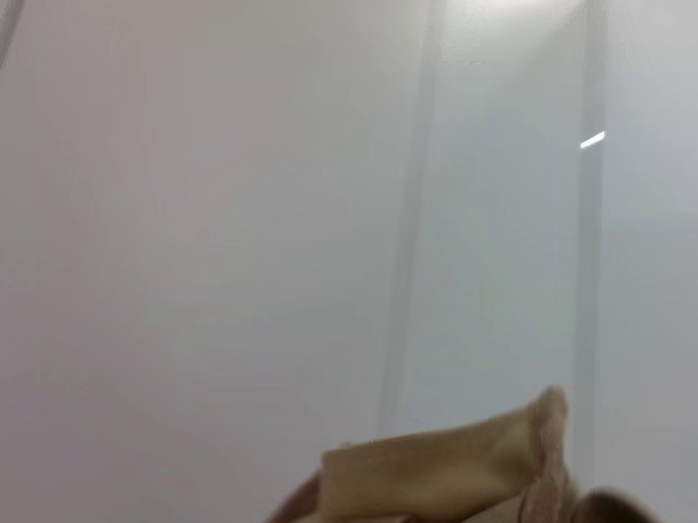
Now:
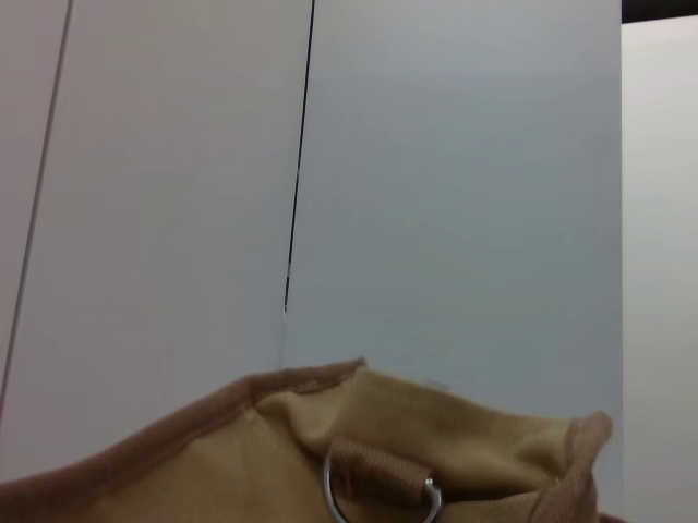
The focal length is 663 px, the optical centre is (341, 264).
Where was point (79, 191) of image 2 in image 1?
[421, 348]
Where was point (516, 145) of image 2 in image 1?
out of view
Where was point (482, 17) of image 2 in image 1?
out of view
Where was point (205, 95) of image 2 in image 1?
[507, 252]
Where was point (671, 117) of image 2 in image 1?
out of view
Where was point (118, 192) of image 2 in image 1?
[447, 345]
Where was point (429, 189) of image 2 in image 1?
out of view
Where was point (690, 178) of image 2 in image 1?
out of view
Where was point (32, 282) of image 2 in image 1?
[394, 425]
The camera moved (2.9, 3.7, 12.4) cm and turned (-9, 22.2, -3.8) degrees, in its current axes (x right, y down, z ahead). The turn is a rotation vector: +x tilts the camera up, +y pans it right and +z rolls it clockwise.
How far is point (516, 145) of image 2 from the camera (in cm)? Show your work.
Match in image 1: out of view, so can't triangulate
Depth ≈ 83.6 cm
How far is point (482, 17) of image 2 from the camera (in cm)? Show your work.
Match in image 1: out of view, so can't triangulate
Depth ≈ 88.5 cm
